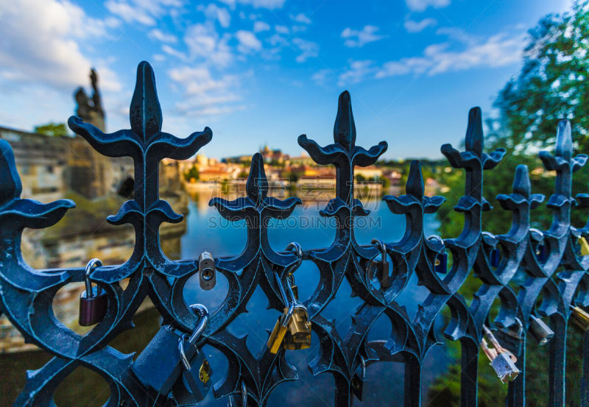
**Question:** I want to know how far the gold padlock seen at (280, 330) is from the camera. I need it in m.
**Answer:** 0.312

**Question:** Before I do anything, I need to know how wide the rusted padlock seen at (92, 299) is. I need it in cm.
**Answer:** 2.5

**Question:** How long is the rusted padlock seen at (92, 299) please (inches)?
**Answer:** 2.3

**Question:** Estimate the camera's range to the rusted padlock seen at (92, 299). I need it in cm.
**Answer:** 29.1

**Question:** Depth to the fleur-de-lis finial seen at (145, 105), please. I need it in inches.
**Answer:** 11.8

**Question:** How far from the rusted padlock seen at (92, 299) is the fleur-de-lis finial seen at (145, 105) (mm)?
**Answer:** 179

